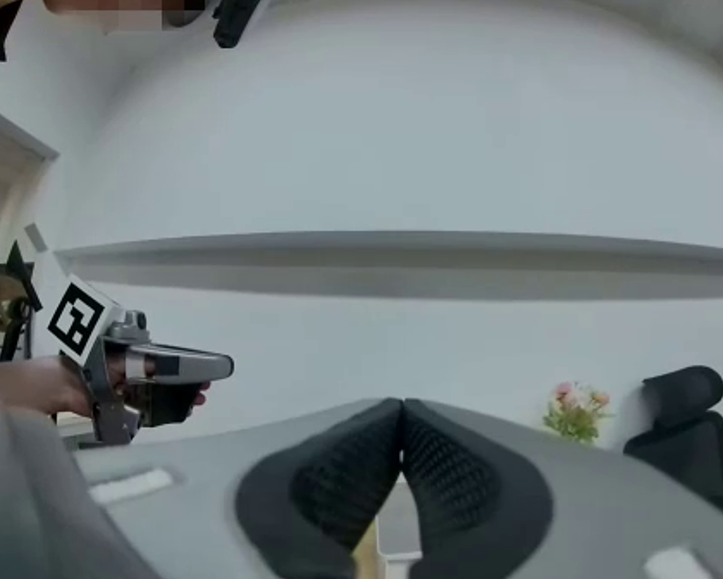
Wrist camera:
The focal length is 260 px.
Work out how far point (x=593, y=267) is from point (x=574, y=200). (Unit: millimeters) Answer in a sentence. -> As the crow flies, point (x=593, y=267) to point (x=574, y=200) is 273 mm.
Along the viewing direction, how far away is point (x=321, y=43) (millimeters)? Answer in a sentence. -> The camera is separated from point (x=321, y=43) by 927 mm.
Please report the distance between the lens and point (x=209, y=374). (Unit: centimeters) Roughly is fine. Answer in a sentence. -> The estimated depth of point (x=209, y=374) from the camera is 25 cm.
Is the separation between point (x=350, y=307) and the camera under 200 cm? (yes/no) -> yes
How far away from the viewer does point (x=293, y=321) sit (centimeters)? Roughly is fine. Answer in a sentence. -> From where the picture was taken, point (x=293, y=321) is about 88 cm away.
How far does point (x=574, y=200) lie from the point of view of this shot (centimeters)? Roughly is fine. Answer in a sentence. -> Point (x=574, y=200) has a depth from the camera of 57 cm.
